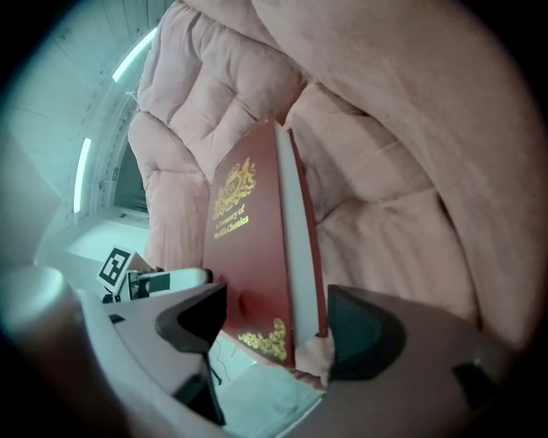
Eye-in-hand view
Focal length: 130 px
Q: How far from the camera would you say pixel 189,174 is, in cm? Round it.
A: 33
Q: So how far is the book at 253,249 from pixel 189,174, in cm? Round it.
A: 36
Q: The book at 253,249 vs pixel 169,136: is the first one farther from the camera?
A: Nope.
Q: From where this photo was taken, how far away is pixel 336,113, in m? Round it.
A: 0.09
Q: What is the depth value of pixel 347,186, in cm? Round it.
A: 9
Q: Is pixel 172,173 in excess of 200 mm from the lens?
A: Yep.
